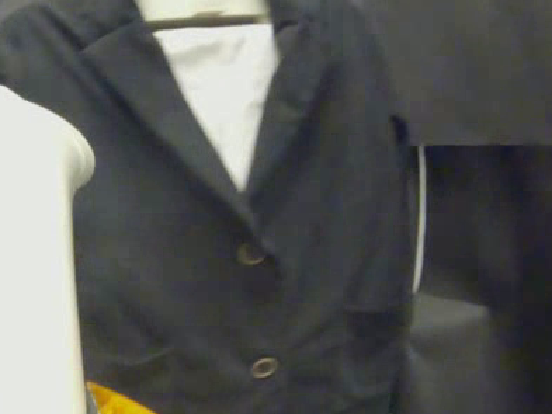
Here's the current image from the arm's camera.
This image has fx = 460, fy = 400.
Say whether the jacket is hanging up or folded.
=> hanging up
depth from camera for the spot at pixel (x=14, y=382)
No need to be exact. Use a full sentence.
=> The depth of the spot at pixel (x=14, y=382) is 9 cm.
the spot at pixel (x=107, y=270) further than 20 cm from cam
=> Yes
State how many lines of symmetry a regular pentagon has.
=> A regular pentagon has five lines of symmetry.
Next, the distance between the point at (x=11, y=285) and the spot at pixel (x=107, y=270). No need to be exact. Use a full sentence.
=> The straight-line distance between the point at (x=11, y=285) and the spot at pixel (x=107, y=270) is 25 cm.
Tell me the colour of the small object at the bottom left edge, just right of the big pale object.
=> orange-yellow
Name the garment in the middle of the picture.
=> a dark jacket
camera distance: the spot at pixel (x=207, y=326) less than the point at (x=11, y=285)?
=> No
